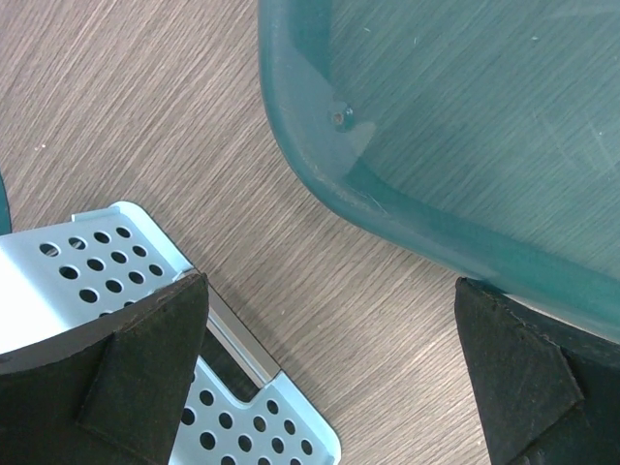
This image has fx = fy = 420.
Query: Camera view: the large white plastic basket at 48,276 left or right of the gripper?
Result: left
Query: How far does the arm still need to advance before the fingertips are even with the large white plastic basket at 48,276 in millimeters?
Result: 23 millimetres
